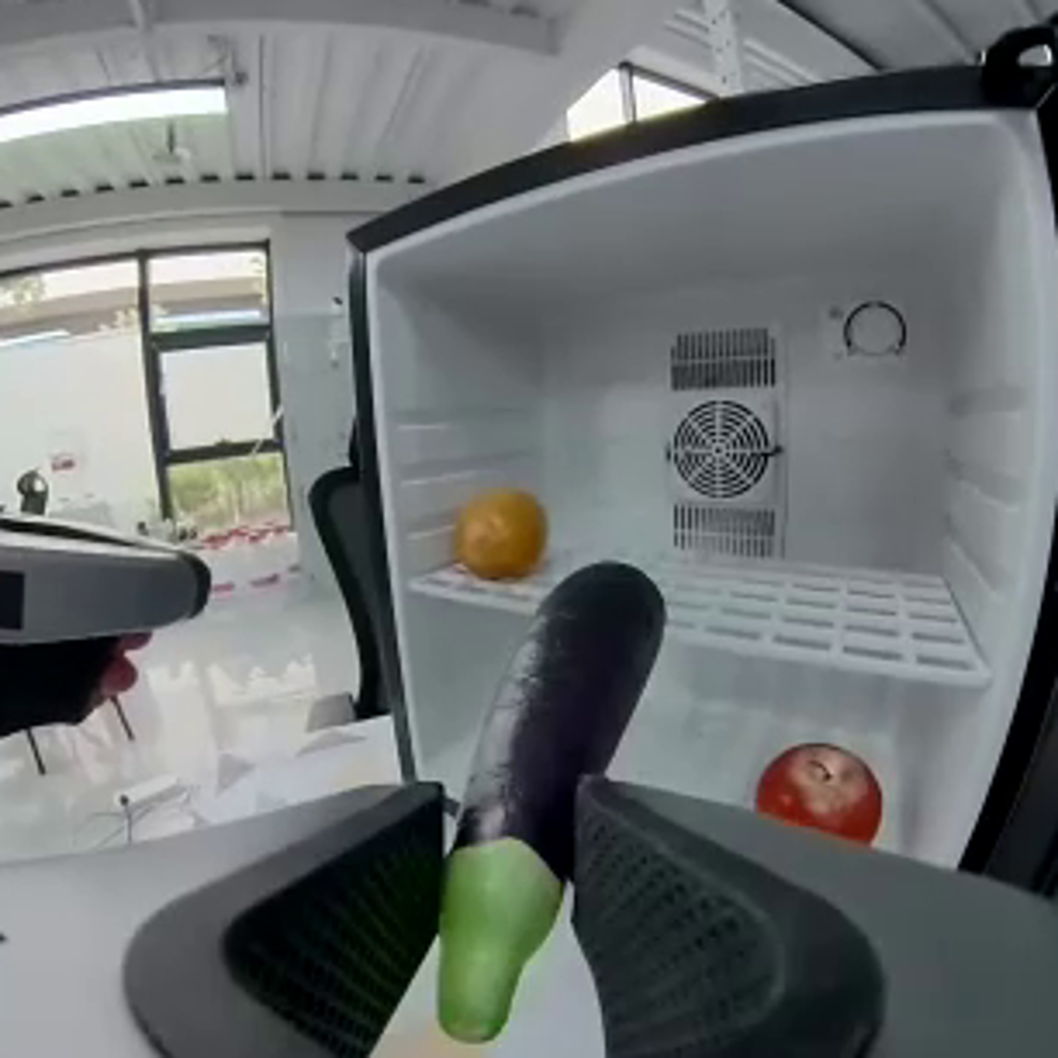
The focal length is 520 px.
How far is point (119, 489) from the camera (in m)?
3.045
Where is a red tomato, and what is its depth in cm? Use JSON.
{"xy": [817, 793], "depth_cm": 26.5}
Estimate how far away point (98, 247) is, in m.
2.761
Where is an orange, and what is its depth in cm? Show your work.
Position in the image: (499, 530)
Edges: (454, 534), (544, 534)
Size in pixels = 544 - 454 = 90 px
True size: about 6.1 cm
Depth = focal length * true size / size in pixels = 520 * 6.1 / 90 = 35.2 cm
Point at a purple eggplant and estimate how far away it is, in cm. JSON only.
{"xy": [565, 679], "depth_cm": 12.3}
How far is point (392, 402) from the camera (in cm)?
35.9
